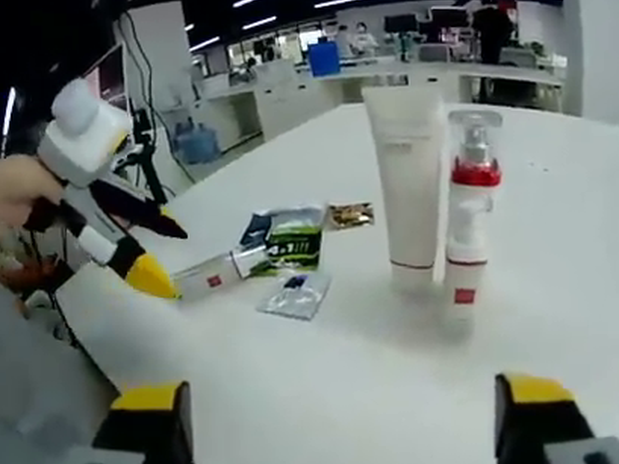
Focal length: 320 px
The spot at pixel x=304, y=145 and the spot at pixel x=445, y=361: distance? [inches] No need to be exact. Around 26 in.
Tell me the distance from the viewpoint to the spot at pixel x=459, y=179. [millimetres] Around 205 mm.
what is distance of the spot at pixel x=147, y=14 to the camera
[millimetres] Around 3331 mm.
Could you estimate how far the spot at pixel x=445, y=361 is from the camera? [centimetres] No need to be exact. Around 21 cm.
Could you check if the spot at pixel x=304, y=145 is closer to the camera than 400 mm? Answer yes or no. No.
